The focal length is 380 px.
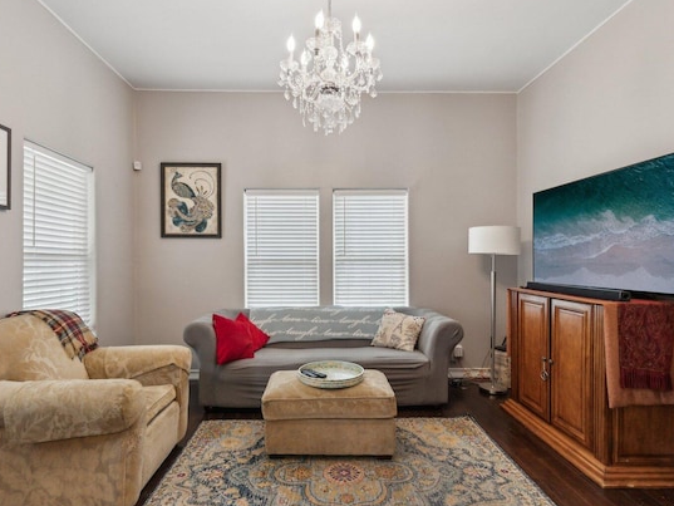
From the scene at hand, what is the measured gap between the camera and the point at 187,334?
3.13m

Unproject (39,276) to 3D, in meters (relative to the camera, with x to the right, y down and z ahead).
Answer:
(-2.12, 0.17, 2.65)

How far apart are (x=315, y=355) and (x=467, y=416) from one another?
4.35ft

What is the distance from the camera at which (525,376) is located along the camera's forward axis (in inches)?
123

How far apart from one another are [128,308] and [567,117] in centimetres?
448

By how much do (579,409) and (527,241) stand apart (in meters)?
1.89

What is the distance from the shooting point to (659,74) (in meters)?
2.49

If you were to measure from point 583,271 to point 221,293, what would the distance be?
127 inches

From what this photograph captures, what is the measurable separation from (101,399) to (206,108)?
318cm

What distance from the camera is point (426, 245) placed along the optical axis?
4.16 meters

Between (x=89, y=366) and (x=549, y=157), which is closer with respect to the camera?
(x=89, y=366)

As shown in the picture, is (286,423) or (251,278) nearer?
(286,423)

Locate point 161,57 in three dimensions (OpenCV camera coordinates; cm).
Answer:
(-156, -173, 334)

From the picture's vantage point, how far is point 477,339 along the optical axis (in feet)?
13.6

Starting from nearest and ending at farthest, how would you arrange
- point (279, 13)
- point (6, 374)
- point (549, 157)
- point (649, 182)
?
point (6, 374) < point (649, 182) < point (279, 13) < point (549, 157)

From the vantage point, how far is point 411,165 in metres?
4.14

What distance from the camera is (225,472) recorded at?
2.27 metres

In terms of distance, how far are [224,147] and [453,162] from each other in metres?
2.46

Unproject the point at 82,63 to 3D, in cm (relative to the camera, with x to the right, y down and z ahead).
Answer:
(-209, -155, 306)

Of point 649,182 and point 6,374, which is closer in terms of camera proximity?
point 6,374

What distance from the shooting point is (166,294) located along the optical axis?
3.98 meters

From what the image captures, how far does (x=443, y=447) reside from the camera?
2618 mm

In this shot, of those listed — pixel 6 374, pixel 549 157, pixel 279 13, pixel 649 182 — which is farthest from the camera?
pixel 549 157
